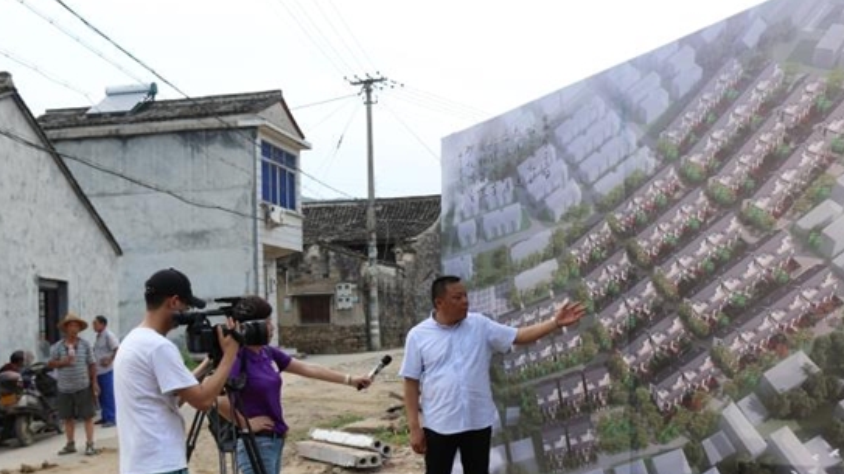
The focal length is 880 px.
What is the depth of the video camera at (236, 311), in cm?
344.7
